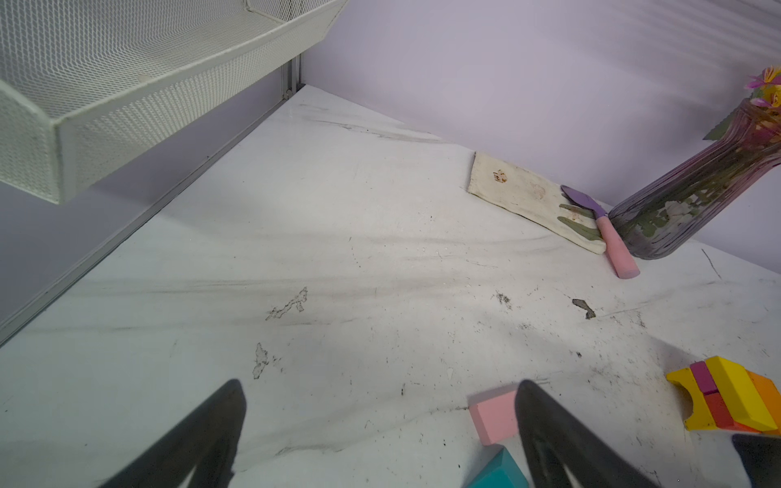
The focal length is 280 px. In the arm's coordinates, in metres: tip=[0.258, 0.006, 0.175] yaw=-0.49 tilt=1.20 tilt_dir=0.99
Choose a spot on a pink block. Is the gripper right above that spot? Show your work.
Pink block: pixel (492, 414)
Where the gripper would land: (332, 457)
Offset right in the image ≈ 0.137 m
Offset up in the image ≈ 0.029 m
Image right, in the arm's axes = (cos(yaw), sin(yaw)) = (cos(-0.49), sin(-0.49)) = (0.882, -0.471)
Image up, in the arm's axes = (-sin(yaw), cos(yaw)) = (0.471, 0.882)
Move = offset right × image right + offset up × image up = 0.137 × (0.882, -0.471) + 0.029 × (0.471, 0.882) = (0.134, -0.039) m
Target = tip + move = (0.258, 0.006) + (0.134, -0.039) = (0.392, -0.033) m
Length of the move = √(0.134² + (-0.039)²) = 0.140 m
Lined up (within 0.02 m)? 0.140 ≥ 0.02, so no
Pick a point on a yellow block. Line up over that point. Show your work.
Yellow block: pixel (701, 421)
Where the gripper would land: (332, 457)
Offset right in the image ≈ 0.380 m
Offset up in the image ≈ 0.031 m
Image right, in the arm's axes = (cos(yaw), sin(yaw)) = (cos(-0.49), sin(-0.49)) = (0.882, -0.471)
Image up, in the arm's axes = (-sin(yaw), cos(yaw)) = (0.471, 0.882)
Move = offset right × image right + offset up × image up = 0.380 × (0.882, -0.471) + 0.031 × (0.471, 0.882) = (0.350, -0.152) m
Target = tip + move = (0.258, 0.006) + (0.350, -0.152) = (0.608, -0.146) m
Length of the move = √(0.350² + (-0.152)²) = 0.382 m
Lined up already (within 0.02 m)? 0.382 ≥ 0.02, so no
